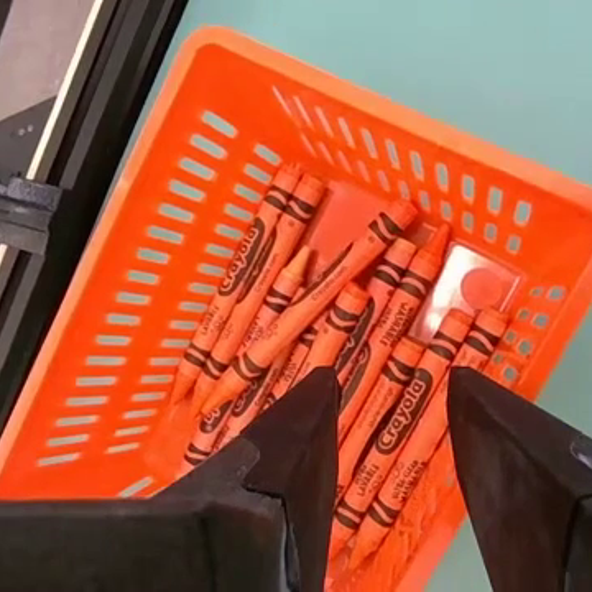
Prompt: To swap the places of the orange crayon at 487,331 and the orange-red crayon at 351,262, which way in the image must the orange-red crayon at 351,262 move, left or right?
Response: Right

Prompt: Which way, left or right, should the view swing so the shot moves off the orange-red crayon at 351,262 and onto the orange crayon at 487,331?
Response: Right

